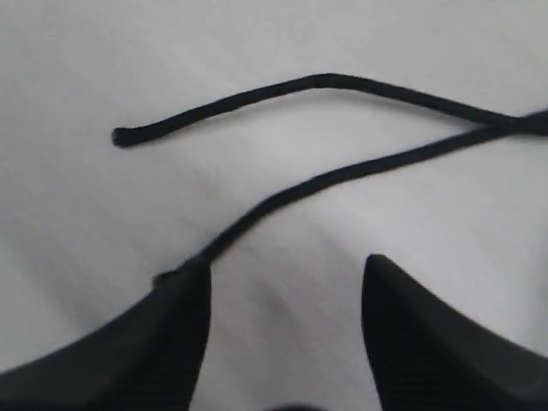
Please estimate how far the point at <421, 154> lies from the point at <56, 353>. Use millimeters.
roughly 174 millimeters

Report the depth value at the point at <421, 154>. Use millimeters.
roughly 200 millimeters

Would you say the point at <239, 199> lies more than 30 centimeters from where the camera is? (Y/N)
N

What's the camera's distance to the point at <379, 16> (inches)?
roughly 8.5 inches

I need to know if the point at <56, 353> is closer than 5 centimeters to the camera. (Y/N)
N

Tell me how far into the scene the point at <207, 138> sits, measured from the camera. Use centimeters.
roughly 21.4 centimeters

